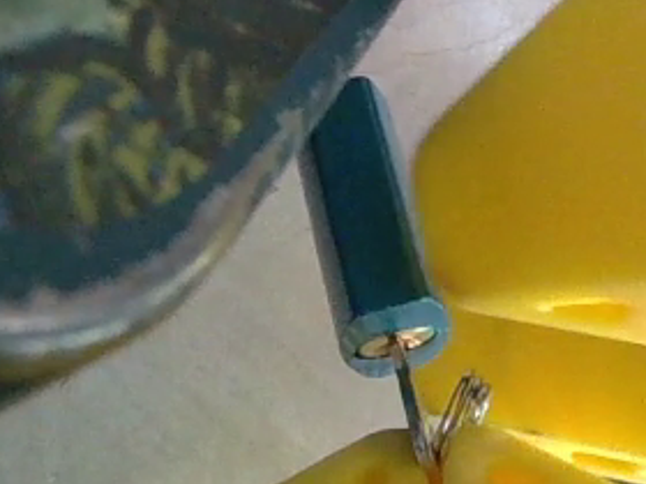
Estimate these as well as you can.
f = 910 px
Find out if the surface at [437, 256] is farther than 2 inches from the camera Yep.
How far away does the surface at [520, 233] sit from the point where this was shot (inches)? 2.8 inches.
What distance is the surface at [10, 480] from the camera at (inches)? 4.3 inches.
Estimate the extra distance from the camera to the surface at [432, 31] compared with the surface at [335, 441]. Use inches. 3.5 inches.
From this vantage point, how far off is the surface at [559, 434] (inches)? 4.5 inches.
how far away is the surface at [580, 349] from the camera in this shot
Use inches. 4.7 inches.
what's the real distance the surface at [432, 31] to the surface at [580, 349]
Use inches. 5.5 inches.
